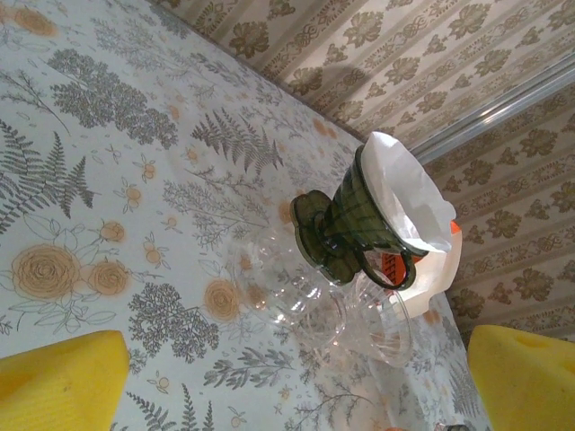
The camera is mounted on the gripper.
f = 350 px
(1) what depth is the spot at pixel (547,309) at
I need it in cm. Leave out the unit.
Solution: 68.9
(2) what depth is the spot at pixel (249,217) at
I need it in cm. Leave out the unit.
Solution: 41.5
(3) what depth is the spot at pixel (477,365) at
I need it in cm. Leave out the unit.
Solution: 9.0
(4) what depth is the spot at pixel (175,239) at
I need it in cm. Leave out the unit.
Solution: 32.8
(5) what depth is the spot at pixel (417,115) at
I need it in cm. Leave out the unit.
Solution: 82.4
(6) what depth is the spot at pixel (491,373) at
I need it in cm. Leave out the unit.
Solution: 8.4
